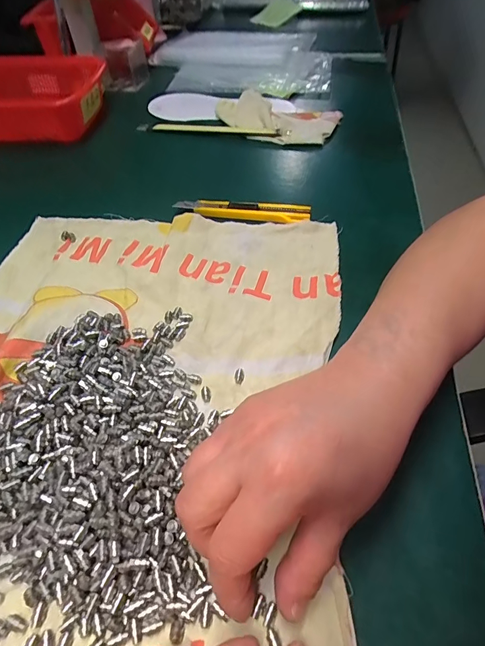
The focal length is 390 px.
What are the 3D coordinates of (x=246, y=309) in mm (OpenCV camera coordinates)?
(3, -11, 306)

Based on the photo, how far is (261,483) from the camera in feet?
0.527

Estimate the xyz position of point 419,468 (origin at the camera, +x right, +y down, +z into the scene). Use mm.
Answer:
(99, 82, 218)

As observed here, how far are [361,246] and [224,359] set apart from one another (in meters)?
0.168

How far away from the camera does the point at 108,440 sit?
23.3cm

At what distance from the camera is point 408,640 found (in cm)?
17.8

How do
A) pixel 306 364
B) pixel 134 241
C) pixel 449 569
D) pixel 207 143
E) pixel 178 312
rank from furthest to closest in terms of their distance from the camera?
pixel 207 143, pixel 134 241, pixel 178 312, pixel 306 364, pixel 449 569

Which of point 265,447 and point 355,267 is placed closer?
point 265,447

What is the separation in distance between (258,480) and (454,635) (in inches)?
4.78

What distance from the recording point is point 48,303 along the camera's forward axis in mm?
317

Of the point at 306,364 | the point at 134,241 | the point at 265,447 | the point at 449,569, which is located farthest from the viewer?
the point at 134,241

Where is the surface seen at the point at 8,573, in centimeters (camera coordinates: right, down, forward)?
(-12.0, 12.9, 20.0)

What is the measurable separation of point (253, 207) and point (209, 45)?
57.8 cm

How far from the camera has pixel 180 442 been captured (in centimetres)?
23.8

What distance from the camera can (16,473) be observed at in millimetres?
223

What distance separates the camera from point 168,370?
27.4 centimetres

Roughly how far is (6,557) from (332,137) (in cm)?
52.2

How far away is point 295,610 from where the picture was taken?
0.575 feet

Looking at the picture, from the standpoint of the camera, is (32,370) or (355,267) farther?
(355,267)

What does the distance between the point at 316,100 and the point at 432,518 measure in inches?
23.56

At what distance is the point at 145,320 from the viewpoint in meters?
0.308

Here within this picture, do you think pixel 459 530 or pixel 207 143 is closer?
pixel 459 530

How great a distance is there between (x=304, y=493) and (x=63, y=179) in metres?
0.555
